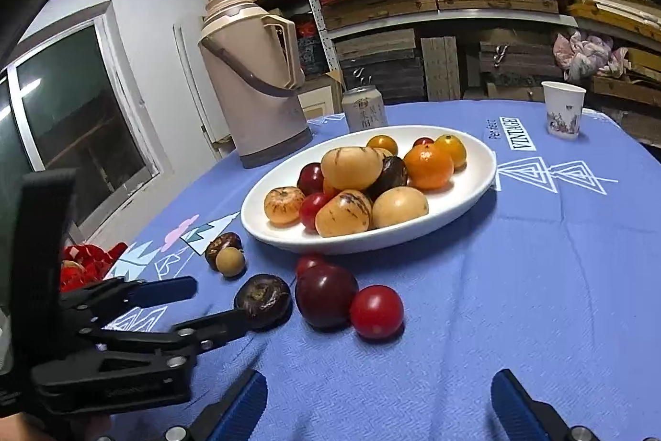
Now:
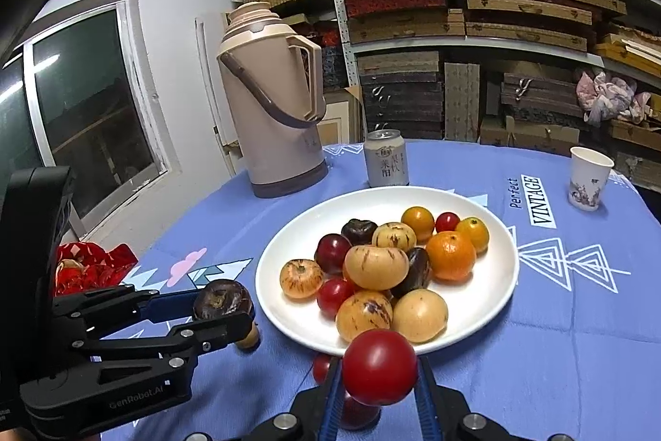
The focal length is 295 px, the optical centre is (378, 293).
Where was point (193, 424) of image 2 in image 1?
hidden
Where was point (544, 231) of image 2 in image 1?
[525, 153]
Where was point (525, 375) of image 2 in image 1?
[519, 258]
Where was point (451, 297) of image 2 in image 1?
[433, 201]
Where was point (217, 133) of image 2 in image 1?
[205, 131]
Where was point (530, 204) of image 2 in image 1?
[509, 136]
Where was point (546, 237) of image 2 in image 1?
[527, 157]
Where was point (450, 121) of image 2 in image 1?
[433, 94]
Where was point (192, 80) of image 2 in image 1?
[175, 83]
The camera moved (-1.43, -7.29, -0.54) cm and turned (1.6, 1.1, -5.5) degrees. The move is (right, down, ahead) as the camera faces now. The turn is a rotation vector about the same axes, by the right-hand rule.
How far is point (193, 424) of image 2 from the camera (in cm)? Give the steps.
Same point in image 1: hidden, so can't triangulate
Estimated depth ≈ 19.9 cm
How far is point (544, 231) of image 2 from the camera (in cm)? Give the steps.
Same point in image 1: (525, 153)
Lens distortion: too large to triangulate
Estimated depth ≈ 32.7 cm
